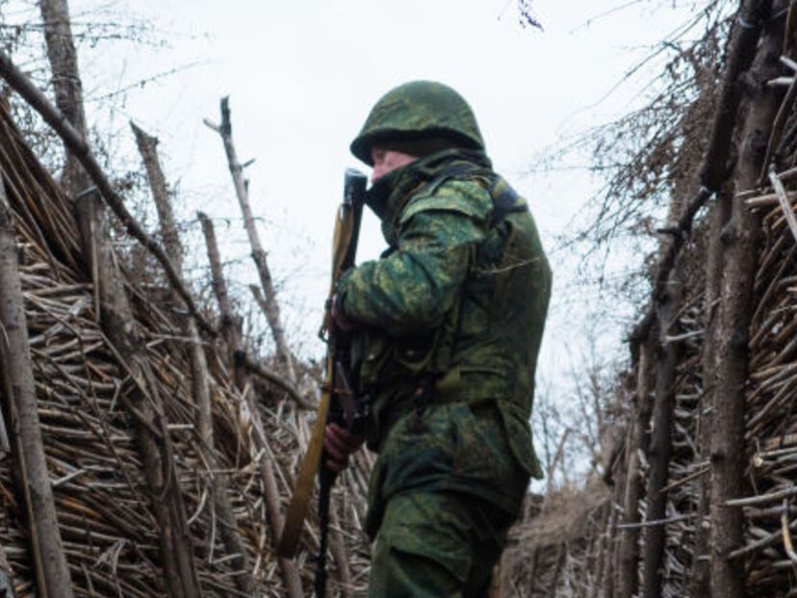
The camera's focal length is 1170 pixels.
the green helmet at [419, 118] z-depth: 271 centimetres
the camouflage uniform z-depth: 244 centimetres
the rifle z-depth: 272 centimetres
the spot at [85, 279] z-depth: 271 centimetres
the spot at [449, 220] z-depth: 246 centimetres
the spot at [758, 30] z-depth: 220 centimetres
